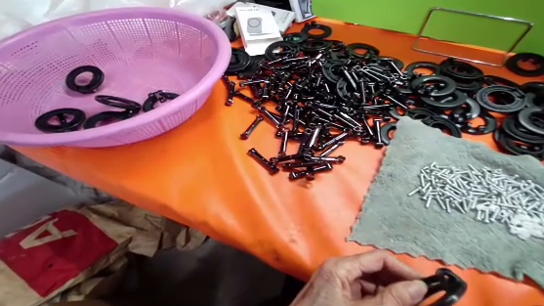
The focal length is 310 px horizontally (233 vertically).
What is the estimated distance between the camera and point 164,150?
40.7 centimetres

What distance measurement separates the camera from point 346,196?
1.132 ft

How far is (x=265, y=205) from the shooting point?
0.347 m

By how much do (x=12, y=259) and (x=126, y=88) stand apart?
0.466 m

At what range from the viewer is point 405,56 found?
47.0 centimetres

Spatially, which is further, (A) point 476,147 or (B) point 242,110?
(B) point 242,110

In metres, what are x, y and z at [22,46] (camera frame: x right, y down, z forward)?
(-0.350, -0.199, 0.423)

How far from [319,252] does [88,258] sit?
0.542 metres

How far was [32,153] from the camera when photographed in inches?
16.93

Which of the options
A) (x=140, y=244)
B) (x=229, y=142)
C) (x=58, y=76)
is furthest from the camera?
(x=140, y=244)

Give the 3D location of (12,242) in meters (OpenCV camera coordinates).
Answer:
(-0.485, 0.216, 0.628)

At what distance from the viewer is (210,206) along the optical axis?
35.3 centimetres

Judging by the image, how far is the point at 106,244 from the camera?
675 millimetres

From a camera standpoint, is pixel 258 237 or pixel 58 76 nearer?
pixel 258 237

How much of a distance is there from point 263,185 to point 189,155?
11.1 centimetres

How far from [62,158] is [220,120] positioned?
0.215 m

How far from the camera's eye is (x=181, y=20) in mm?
409

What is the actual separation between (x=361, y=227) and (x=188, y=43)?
44.8 centimetres

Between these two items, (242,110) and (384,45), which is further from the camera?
(384,45)

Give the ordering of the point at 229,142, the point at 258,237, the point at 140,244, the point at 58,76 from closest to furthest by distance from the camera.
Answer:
1. the point at 258,237
2. the point at 229,142
3. the point at 58,76
4. the point at 140,244

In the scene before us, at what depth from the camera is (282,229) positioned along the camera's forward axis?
33.0cm

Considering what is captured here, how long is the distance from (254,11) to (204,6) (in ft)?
0.319

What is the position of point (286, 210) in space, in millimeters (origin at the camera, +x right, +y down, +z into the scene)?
(17, 80, 341)
